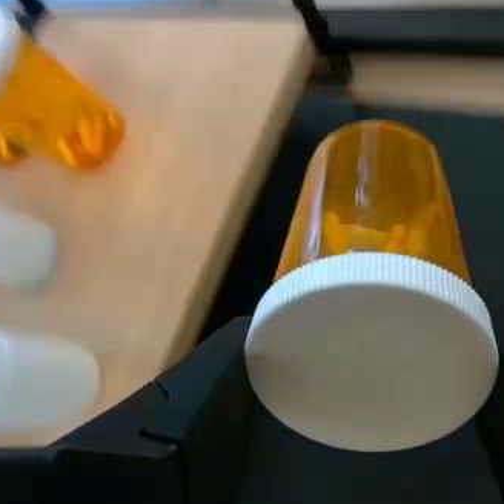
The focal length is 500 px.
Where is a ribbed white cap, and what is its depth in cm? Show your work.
Pixel: (374, 351)
Opposite edges: (246, 351), (497, 351)
Span in pixels = 497 - 246 = 251 px
Physical span ≈ 4.2 cm
Depth = focal length × physical span / span in pixels = 500 × 4.2 / 251 = 8.4 cm
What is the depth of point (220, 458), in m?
0.076
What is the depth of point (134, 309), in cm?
20.5
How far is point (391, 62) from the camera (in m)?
0.248
